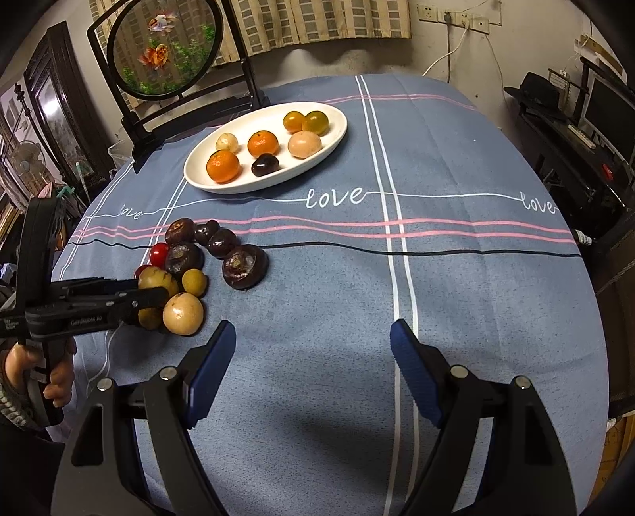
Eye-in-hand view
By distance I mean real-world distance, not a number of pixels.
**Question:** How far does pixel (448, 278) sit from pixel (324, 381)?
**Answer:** That's roughly 12 centimetres.

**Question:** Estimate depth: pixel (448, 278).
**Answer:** I'd estimate 17 centimetres.

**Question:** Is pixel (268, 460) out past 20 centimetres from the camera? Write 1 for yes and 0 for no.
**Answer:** 0

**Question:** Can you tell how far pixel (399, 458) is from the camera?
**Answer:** About 11 centimetres from the camera.

